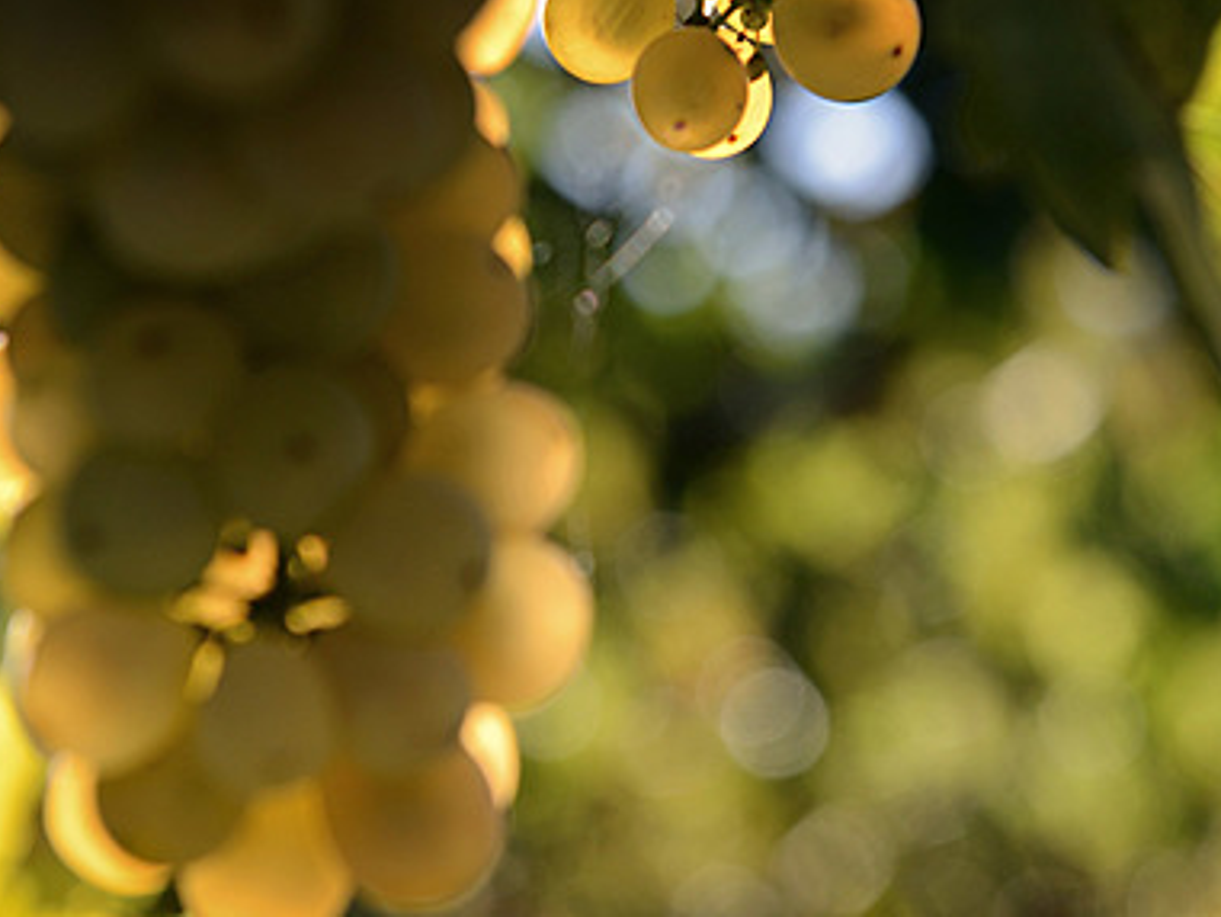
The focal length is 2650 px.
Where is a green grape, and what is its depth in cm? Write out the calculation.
Location: (181, 203)
Edge pixels: (91, 161), (283, 251)
Apparent size = sqrt((283 - 91)^2 + (251 - 161)^2) = 212 px
Real size ≈ 1.6 cm
Distance = focal length * real size / apparent size = 2650 * 1.6 / 212 = 20.0 cm
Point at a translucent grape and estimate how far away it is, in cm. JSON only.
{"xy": [235, 1], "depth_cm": 19.0}
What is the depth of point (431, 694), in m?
0.21
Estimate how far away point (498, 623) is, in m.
0.23
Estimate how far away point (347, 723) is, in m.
0.22
